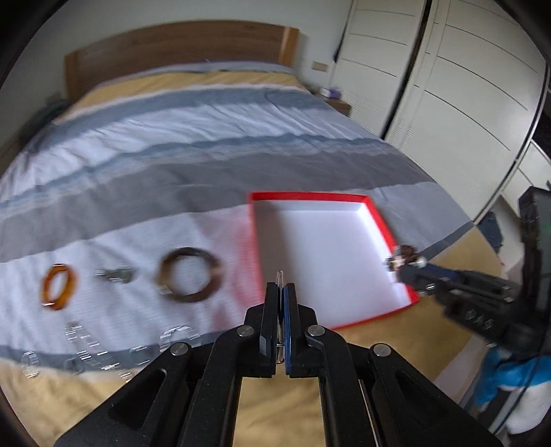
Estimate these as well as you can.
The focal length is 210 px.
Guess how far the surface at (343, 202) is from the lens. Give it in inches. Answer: 13.8 in
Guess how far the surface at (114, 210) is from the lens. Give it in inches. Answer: 11.0 in
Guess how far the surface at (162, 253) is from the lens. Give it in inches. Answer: 9.9 in
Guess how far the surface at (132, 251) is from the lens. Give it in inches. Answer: 9.5 in
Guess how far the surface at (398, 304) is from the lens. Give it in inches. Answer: 10.2 in
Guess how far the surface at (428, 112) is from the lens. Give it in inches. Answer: 38.0 in
